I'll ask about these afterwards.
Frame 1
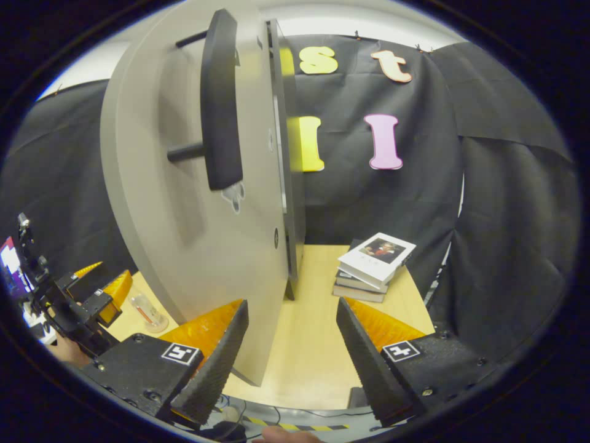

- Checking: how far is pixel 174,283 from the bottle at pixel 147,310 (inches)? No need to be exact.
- 18 inches
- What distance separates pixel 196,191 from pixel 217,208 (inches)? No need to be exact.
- 1 inch
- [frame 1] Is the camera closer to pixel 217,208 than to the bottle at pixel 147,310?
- yes
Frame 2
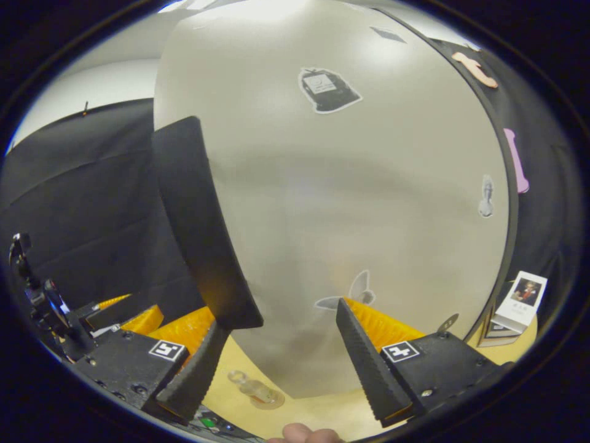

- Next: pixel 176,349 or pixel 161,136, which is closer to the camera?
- pixel 176,349
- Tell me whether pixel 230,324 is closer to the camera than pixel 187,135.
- no
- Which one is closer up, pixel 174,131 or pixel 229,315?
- pixel 174,131
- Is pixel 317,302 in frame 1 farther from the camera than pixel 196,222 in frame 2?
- yes
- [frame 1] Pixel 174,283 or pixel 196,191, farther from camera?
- pixel 196,191
